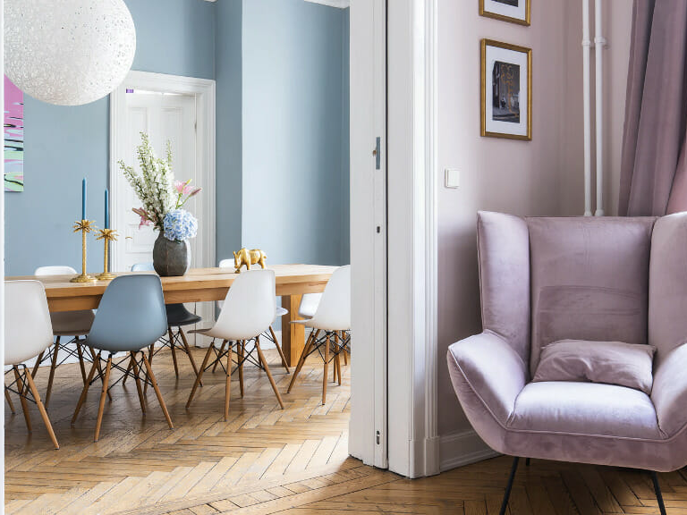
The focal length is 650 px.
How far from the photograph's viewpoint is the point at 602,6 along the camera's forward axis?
302 cm

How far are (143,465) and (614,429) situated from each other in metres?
1.78

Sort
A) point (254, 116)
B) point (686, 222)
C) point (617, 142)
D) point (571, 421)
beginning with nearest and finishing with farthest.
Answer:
point (571, 421)
point (686, 222)
point (617, 142)
point (254, 116)

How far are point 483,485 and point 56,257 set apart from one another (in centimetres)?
368

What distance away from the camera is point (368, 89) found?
260 centimetres

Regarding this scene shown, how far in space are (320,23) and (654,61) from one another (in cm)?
347

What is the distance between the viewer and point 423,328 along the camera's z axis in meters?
2.51

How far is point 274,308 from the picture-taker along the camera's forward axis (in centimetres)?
341

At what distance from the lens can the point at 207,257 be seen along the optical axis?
5592mm

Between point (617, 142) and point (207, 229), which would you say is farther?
point (207, 229)

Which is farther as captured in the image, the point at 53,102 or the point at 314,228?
the point at 314,228

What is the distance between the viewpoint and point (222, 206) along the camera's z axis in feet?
18.1

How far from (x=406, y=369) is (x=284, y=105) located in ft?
11.4

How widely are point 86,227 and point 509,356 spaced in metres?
2.19

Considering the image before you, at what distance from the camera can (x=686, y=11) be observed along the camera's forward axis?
2611 mm

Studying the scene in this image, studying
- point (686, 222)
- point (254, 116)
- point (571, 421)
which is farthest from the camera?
point (254, 116)

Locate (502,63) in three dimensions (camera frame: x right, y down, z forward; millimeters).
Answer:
(675, -824, 2779)

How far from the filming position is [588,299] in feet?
8.22

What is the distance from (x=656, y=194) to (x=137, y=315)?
2.31m

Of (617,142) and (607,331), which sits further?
(617,142)

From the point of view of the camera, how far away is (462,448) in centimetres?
265

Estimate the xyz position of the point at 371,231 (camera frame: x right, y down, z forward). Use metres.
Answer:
(0.11, -0.11, 2.61)

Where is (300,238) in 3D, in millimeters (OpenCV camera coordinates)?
(-373, -165, 5563)
